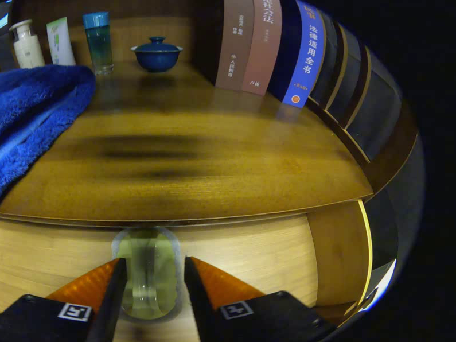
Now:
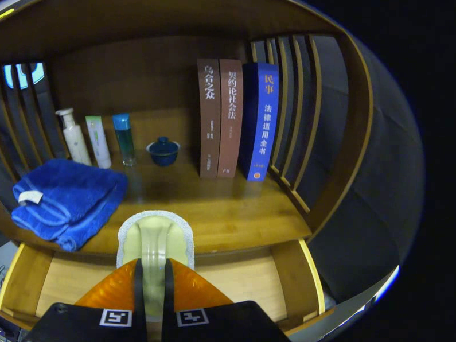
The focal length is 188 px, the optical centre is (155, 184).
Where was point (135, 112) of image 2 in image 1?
[119, 19]
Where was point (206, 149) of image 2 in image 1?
[230, 48]
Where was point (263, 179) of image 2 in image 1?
[302, 107]
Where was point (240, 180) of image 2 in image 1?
[271, 101]
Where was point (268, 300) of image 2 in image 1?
[302, 283]
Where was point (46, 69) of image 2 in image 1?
out of view
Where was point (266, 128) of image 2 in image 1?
[313, 46]
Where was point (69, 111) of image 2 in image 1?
[26, 22]
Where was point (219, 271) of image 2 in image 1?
[242, 238]
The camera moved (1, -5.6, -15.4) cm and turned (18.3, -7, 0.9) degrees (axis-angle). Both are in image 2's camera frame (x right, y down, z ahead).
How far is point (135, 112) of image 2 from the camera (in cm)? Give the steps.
In image 1: (119, 19)
Lens distortion: too large to triangulate
Estimated depth ≈ 45.1 cm
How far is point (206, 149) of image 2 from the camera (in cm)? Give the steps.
In image 1: (230, 48)
Lens distortion: too large to triangulate
Estimated depth ≈ 33.9 cm
